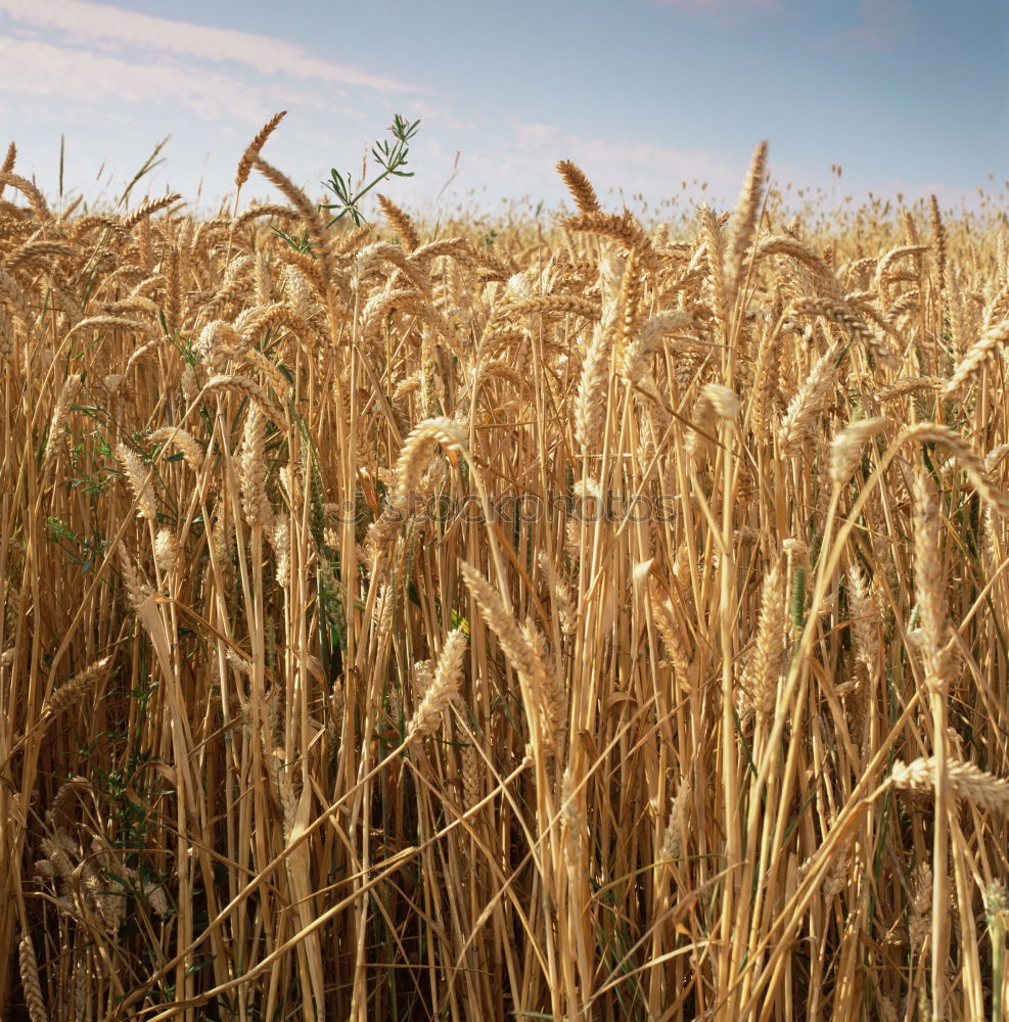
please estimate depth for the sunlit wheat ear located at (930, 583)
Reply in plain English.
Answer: The distance from the camera to the sunlit wheat ear located at (930, 583) is 671 mm.
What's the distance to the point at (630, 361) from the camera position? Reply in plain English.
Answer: The point at (630, 361) has a depth from the camera of 826 mm.
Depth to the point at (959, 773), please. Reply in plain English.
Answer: The distance from the camera to the point at (959, 773) comes out to 734 mm.
